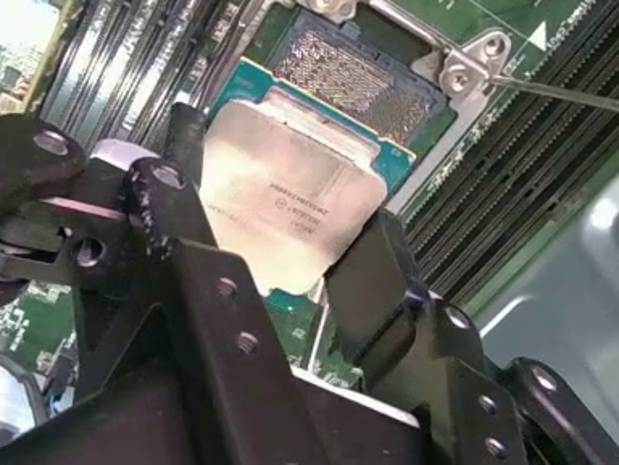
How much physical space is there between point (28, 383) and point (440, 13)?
7.28 inches

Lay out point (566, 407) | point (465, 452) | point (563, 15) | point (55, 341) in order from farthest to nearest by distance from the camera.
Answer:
point (55, 341) > point (563, 15) > point (566, 407) > point (465, 452)

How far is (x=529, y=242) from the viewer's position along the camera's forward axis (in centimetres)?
22.7

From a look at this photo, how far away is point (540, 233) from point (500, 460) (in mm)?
149

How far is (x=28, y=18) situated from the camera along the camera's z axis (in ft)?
0.56

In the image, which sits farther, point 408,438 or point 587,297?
point 587,297

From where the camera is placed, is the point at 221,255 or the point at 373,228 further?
the point at 373,228

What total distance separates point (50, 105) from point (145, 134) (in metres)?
0.03

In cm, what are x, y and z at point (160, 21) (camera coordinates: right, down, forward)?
(-4.2, -5.9, 17.3)

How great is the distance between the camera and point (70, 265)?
0.10 metres

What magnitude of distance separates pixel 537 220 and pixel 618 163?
30mm

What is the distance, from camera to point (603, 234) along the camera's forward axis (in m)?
0.22

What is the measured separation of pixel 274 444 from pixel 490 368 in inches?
2.57

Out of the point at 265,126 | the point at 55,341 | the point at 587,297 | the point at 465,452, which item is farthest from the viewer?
the point at 55,341

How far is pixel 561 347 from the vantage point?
0.21 m

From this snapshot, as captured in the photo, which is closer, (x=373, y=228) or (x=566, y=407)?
(x=566, y=407)

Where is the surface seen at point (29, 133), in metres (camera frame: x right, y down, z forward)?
(-0.047, -0.017, 0.103)

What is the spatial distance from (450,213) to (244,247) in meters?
0.09

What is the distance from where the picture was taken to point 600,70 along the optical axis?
19.4cm

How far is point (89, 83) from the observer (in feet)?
0.59

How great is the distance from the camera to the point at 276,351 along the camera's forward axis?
8.3 cm

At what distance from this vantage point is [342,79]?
18.6cm

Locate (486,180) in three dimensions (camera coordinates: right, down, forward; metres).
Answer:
(0.056, -0.017, 0.212)
